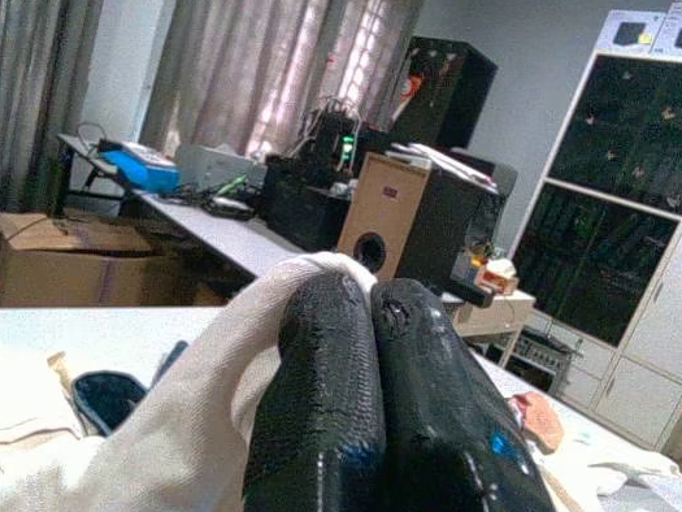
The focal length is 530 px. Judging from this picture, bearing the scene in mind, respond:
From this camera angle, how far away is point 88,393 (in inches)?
17.72

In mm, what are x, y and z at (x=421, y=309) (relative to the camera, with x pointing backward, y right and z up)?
(-82, 12, -8)

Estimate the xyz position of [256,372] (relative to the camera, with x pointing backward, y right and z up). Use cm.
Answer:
(-10.0, -1.6, -2.2)

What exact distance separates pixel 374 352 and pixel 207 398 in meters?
0.045

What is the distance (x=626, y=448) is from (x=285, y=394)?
35.77 inches

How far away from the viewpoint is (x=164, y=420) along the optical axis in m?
0.108

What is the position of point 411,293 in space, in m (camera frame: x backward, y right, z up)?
(-0.087, 0.011, -0.006)

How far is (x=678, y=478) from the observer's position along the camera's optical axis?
921 mm

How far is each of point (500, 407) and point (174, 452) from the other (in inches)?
2.69

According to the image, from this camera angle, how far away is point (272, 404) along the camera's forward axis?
67 millimetres

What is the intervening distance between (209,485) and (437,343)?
6.0 centimetres

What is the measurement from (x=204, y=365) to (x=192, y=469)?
0.067 ft

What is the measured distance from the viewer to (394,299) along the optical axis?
0.283 feet

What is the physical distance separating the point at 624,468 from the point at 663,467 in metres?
0.076

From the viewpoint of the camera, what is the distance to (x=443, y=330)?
78 mm

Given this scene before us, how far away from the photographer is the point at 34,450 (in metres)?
0.350

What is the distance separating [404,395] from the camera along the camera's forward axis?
0.066 metres

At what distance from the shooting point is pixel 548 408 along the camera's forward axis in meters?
0.739
